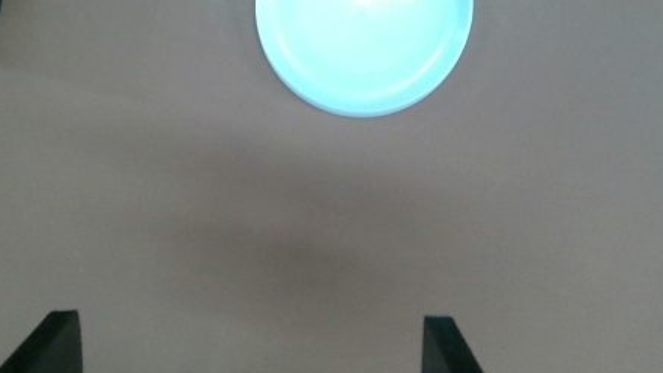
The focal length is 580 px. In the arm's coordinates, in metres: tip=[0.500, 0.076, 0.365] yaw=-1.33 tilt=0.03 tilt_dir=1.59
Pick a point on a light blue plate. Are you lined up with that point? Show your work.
Light blue plate: at (363, 3)
Where the gripper would land: (289, 139)
Offset right in the picture ~ 0.065 m
Offset up in the picture ~ 0.120 m
Picture right, in the arm's axes = (cos(yaw), sin(yaw)) = (cos(-1.33), sin(-1.33)) = (0.238, -0.971)
Picture up, in the arm's axes = (-sin(yaw), cos(yaw)) = (0.971, 0.238)
Move = offset right * picture right + offset up * picture up = 0.065 * (0.238, -0.971) + 0.120 * (0.971, 0.238) = (0.132, -0.035) m
New position = tip + move = (0.500, 0.076) + (0.132, -0.035) = (0.632, 0.041) m
Distance to move = sqrt(0.132**2 + (-0.035)**2) = 0.137 m
Lined up (within 0.02 m)? 0.137 >= 0.02, so no
